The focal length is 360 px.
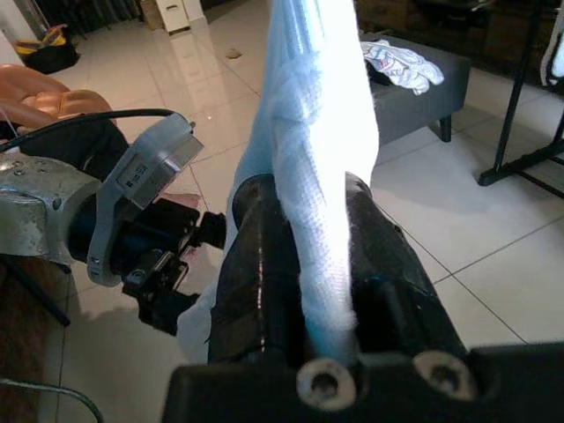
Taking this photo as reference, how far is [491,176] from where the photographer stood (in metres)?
1.044

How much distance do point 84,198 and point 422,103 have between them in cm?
101.4

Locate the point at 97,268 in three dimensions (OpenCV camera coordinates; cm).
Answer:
(-11.9, 4.0, 22.7)

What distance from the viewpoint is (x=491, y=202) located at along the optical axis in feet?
3.340

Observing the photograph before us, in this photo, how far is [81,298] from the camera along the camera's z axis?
102.3 centimetres

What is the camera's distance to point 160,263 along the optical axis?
0.219 meters

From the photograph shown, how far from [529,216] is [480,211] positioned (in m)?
0.120

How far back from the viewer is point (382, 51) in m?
0.968

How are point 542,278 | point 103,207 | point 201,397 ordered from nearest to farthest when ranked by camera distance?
point 201,397, point 103,207, point 542,278

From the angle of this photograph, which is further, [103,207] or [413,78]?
[413,78]

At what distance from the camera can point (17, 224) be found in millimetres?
228

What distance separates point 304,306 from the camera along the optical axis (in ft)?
0.206

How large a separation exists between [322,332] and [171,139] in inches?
6.21

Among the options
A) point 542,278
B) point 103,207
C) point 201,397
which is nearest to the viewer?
point 201,397

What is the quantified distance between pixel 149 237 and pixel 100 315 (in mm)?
896

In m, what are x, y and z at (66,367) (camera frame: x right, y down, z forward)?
(-0.544, 0.411, 0.883)

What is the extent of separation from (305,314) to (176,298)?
16.9 cm

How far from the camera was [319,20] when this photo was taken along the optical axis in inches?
2.50

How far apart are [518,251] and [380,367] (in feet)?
3.438

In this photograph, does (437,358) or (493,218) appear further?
(493,218)

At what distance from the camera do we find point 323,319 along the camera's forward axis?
0.203 ft

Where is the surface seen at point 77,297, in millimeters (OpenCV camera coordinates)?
(-601, 270, 1029)
